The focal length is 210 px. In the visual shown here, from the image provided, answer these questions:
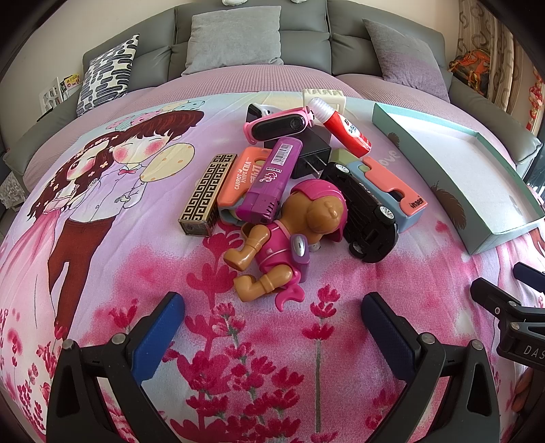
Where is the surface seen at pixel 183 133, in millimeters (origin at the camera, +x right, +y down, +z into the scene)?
(-109, -125, 221)

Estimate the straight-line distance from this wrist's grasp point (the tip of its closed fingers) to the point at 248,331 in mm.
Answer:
40

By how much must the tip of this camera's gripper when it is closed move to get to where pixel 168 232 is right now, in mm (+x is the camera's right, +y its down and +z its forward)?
(-71, -36, 1)

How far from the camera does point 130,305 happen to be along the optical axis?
0.098m

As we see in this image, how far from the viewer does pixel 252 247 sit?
0.326 ft

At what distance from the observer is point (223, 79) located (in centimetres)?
44.6

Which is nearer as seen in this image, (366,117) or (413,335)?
(413,335)

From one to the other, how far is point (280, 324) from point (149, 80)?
3.877ft

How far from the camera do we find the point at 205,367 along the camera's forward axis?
0.081 m

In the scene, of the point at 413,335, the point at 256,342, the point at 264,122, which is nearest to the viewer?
the point at 413,335

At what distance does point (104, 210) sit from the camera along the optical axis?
149mm

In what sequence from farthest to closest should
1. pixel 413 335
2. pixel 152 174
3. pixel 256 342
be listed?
pixel 152 174 → pixel 256 342 → pixel 413 335

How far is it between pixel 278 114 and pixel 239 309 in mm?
152

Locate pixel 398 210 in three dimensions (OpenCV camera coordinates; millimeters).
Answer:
(85, -16, 121)

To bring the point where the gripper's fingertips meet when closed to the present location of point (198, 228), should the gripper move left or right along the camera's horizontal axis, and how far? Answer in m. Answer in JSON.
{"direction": "left", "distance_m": 0.045}

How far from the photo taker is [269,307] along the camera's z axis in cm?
10.3

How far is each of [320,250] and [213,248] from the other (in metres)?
0.065

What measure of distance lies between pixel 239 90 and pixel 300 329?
1.590ft

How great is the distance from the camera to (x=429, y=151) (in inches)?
7.94

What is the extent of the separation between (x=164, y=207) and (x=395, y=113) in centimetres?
32.0

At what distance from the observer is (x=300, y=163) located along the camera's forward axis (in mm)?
156

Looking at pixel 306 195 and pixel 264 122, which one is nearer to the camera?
pixel 306 195

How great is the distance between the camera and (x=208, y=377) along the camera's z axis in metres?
0.077

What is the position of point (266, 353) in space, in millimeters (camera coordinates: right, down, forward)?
(-2, 55, 87)

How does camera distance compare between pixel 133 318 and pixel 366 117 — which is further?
pixel 366 117

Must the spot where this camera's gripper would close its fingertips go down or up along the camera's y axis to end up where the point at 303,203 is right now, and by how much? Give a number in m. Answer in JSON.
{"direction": "up", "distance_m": 0.050}

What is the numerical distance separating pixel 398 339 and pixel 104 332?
153mm
